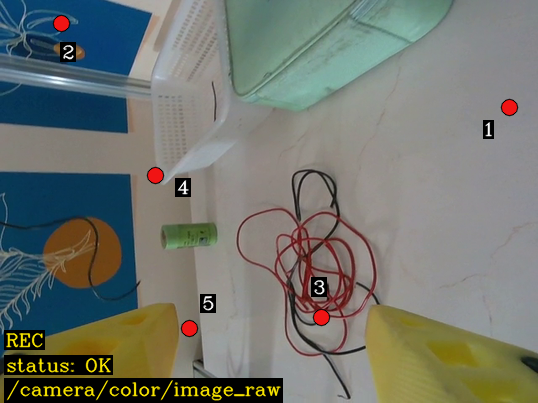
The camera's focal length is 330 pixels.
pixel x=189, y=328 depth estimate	0.850 metres
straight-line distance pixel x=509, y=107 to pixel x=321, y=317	0.313 metres
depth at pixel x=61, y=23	0.637 metres
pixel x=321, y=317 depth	0.435 metres
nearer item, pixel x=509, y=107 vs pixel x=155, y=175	Pixel x=509, y=107
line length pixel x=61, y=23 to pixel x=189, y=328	0.736 metres
